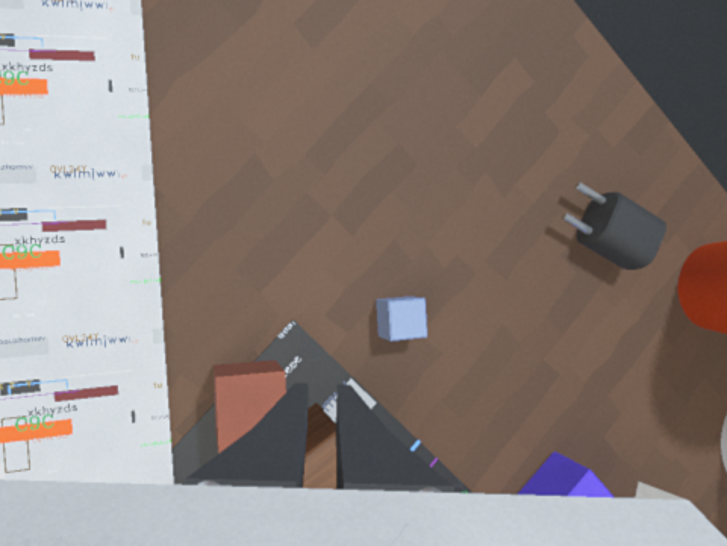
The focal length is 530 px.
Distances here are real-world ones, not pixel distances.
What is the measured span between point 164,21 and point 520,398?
0.270 metres

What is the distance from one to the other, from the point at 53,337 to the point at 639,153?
1.103 feet

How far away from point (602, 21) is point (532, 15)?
958 mm

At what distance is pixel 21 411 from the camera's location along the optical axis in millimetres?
225

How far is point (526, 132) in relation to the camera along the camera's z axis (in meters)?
0.305

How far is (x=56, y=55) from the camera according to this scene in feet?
0.748

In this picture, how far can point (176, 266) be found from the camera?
0.809ft

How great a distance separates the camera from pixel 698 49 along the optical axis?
1.182 meters

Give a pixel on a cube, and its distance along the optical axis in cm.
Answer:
(402, 317), 26.2 cm

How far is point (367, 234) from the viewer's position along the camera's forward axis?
27.6 cm

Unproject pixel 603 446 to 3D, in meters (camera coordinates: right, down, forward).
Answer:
(0.141, 0.103, 0.324)

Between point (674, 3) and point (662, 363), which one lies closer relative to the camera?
point (662, 363)

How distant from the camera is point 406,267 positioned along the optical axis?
0.284 metres

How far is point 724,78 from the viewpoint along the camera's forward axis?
1.205 meters

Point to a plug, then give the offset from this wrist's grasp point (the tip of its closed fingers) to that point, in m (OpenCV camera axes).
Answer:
(618, 229), offset (0.147, -0.059, 0.149)

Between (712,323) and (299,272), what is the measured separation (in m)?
0.247

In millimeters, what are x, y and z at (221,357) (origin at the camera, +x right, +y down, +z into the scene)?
(-70, 41, 254)

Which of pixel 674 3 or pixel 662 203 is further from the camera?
pixel 674 3

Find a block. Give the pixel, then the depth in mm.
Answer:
(244,396), 227 mm

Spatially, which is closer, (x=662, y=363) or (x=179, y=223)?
(x=179, y=223)
